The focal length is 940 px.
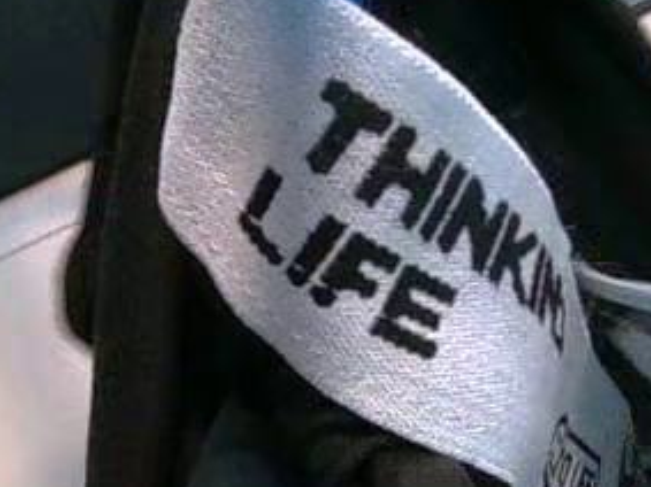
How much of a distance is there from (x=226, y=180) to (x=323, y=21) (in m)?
0.016

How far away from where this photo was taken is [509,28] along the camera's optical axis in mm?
123

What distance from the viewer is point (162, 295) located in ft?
0.304

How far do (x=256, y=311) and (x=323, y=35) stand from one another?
0.025 m

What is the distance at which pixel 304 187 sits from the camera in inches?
3.36

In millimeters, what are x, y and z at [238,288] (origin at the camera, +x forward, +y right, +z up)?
(87, -8, -4)

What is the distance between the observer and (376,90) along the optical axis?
0.275ft

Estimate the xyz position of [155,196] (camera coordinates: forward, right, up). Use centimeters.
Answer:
(9.1, -1.7, 0.5)

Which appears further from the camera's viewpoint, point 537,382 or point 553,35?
point 553,35

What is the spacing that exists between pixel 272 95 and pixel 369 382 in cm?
2.7

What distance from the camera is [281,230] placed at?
0.086 meters

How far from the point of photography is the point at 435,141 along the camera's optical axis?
0.086 m

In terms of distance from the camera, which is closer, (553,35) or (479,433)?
(479,433)

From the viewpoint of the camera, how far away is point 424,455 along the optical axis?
8.3cm

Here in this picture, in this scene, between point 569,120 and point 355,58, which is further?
point 569,120

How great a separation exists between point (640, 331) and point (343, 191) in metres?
0.073

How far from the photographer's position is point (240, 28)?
8.4 cm

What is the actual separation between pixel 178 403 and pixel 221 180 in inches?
0.97

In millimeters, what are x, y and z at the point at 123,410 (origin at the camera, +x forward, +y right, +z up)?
(96, -21, -17)

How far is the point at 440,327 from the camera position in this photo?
0.087 metres

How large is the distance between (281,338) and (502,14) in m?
0.058
